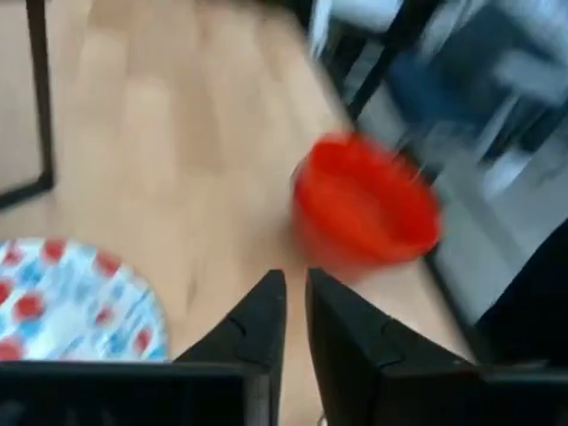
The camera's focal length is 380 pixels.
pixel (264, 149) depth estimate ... 1.3 feet.
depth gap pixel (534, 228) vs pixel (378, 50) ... 4.7 feet.
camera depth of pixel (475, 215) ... 7.2 feet.
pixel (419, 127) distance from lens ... 5.2 feet.
